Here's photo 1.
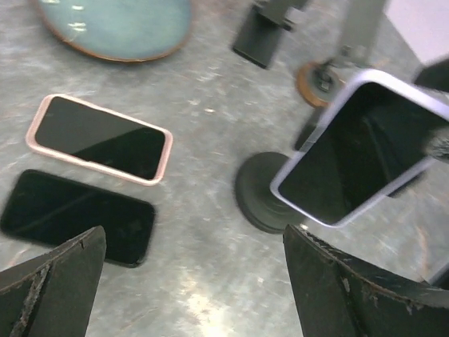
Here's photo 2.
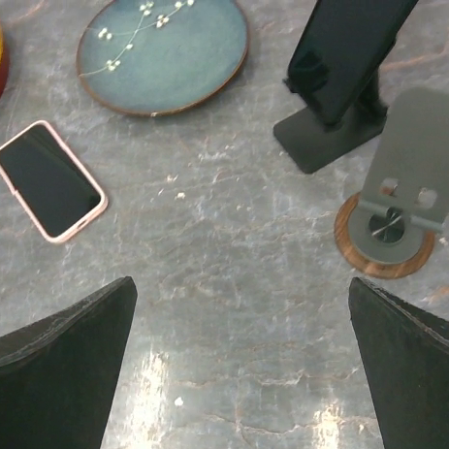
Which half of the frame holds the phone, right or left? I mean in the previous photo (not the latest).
left

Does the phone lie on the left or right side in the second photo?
left

